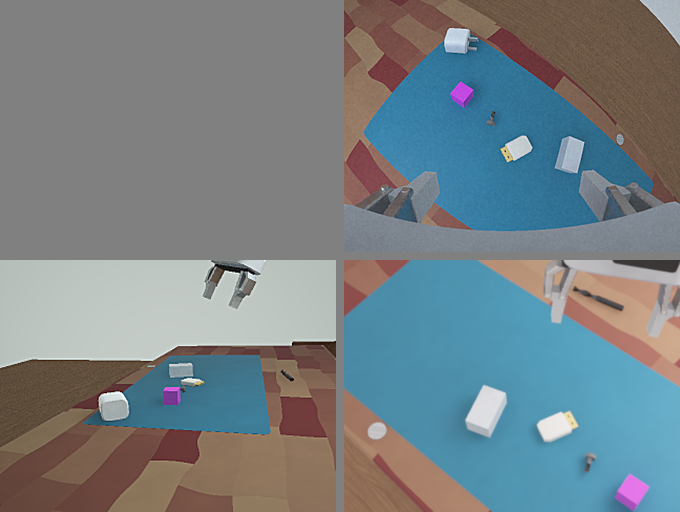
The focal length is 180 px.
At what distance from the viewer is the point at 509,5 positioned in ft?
4.94

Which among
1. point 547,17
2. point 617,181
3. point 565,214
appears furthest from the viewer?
point 547,17

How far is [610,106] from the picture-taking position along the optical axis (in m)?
1.44

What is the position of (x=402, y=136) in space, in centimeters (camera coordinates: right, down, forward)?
(-18.9, 1.7, 26.5)

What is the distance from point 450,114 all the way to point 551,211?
248 millimetres

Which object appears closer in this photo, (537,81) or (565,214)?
(565,214)

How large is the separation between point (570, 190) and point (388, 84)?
1.328 ft

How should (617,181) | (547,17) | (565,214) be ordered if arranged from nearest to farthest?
(565,214) < (617,181) < (547,17)

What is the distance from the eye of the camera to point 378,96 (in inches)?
10.61

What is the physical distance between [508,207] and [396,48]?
1.286 ft

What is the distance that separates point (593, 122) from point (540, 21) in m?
1.57

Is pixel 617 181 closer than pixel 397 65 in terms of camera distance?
No

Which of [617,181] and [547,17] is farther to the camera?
[547,17]

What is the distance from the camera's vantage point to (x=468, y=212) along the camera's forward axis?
25.9cm

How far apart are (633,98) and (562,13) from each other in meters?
1.20

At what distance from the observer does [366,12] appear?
302 millimetres

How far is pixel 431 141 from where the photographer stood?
0.27 metres

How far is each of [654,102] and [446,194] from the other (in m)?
2.34

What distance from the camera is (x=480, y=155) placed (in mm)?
285

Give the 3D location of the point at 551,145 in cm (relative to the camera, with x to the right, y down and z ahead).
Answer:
(7.2, 3.5, 31.4)

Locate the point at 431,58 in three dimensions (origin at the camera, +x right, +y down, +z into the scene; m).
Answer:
(-0.160, -0.136, 0.308)

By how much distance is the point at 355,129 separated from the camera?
24.5 cm

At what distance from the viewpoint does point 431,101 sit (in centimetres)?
28.9
